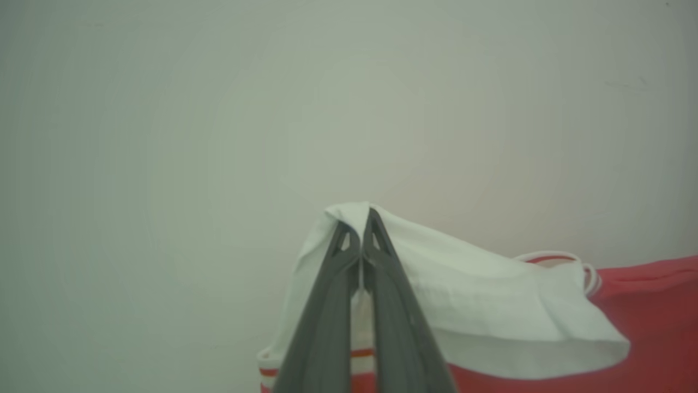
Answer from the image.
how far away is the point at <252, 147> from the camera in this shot 22.1 centimeters
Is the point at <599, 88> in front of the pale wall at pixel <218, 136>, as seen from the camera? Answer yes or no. No
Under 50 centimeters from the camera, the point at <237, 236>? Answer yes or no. Yes
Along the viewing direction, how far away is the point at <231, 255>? 22.7 centimeters
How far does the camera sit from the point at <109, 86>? 19.3 centimeters
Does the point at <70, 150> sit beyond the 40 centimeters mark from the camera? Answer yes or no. No
